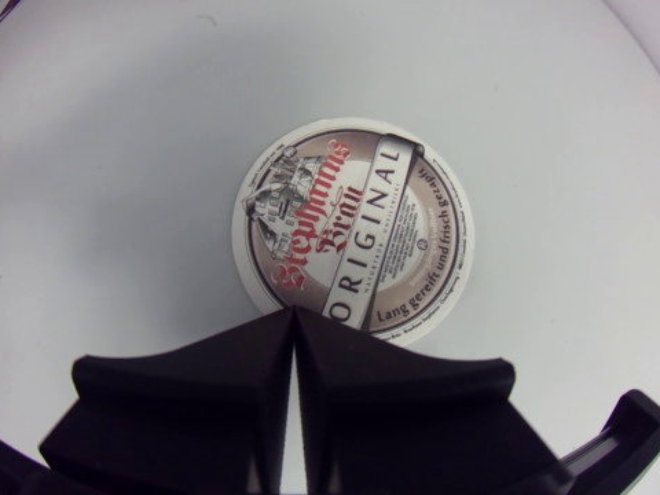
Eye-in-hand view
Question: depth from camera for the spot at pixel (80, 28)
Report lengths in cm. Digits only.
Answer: 14.7

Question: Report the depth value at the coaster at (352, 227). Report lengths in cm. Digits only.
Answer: 12.5

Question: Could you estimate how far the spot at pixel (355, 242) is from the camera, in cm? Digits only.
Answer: 12.4

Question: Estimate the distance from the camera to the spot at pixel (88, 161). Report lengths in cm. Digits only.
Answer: 12.6

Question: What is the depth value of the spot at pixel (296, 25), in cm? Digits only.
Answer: 14.5

